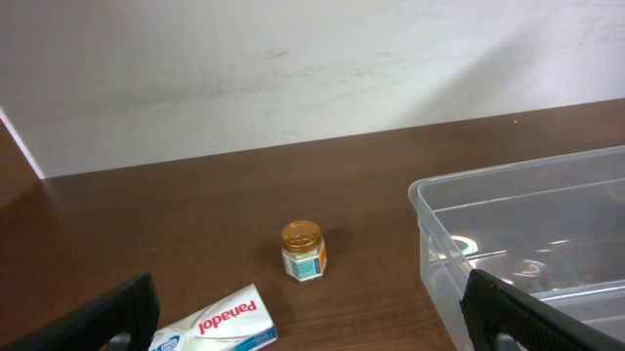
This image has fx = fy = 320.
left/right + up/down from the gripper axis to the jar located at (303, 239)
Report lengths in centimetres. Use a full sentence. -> To line the gripper up with the jar located at (303, 239) in its own frame, it should move 0.9 cm left and 11.7 cm down.
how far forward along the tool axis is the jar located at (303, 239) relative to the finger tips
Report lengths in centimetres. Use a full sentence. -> To be level with the jar located at (303, 239), the gripper must still advance 17.8 cm.
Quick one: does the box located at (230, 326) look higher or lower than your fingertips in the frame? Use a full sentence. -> The box located at (230, 326) is lower in the frame.
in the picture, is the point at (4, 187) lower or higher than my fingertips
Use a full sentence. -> The point at (4, 187) is higher in the picture.
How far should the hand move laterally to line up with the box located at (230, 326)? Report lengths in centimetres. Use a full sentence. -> The left/right gap between the gripper fingers and the box located at (230, 326) measures 6.6 cm left.
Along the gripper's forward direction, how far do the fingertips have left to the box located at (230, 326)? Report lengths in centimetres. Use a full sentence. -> To be level with the box located at (230, 326), the gripper must still advance 10.7 cm.
